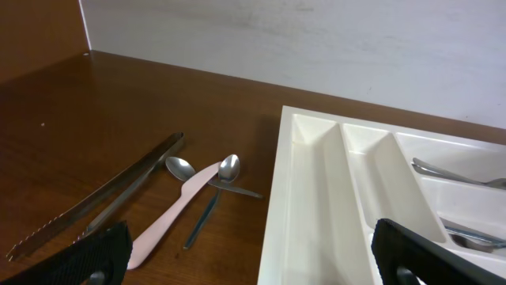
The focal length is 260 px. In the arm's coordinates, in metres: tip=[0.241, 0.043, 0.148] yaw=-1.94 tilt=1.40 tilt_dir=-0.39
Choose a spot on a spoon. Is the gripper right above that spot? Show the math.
Spoon: pixel (229, 166)
Going straight down, the gripper lands: below the picture
Gap right in the picture ≈ -0.015 m
Gap up in the picture ≈ 0.193 m
Picture right, in the arm's axes = (cos(yaw), sin(yaw)) = (cos(-1.94), sin(-1.94)) = (-0.361, -0.933)
Picture up, in the arm's axes = (-sin(yaw), cos(yaw)) = (0.933, -0.361)
Move = gap right · picture right + gap up · picture up = -0.015 · (-0.361, -0.933) + 0.193 · (0.933, -0.361) = (0.185, -0.056) m
Target = tip + move = (0.241, 0.043) + (0.185, -0.056) = (0.426, -0.013) m
Length of the move = √(0.185² + (-0.056)²) = 0.193 m
Lined up (within 0.02 m)? 0.193 ≥ 0.02, so no
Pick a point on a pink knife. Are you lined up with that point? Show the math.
Pink knife: pixel (145, 242)
Going straight down, the gripper lands: below the picture
Gap right in the picture ≈ -0.088 m
Gap up in the picture ≈ 0.088 m
Picture right, in the arm's axes = (cos(yaw), sin(yaw)) = (cos(-1.94), sin(-1.94)) = (-0.361, -0.933)
Picture up, in the arm's axes = (-sin(yaw), cos(yaw)) = (0.933, -0.361)
Move = gap right · picture right + gap up · picture up = -0.088 · (-0.361, -0.933) + 0.088 · (0.933, -0.361) = (0.114, 0.050) m
Target = tip + move = (0.241, 0.043) + (0.114, 0.050) = (0.355, 0.093) m
Length of the move = √(0.114² + 0.050²) = 0.124 m
Lined up (within 0.02 m)? 0.124 ≥ 0.02, so no
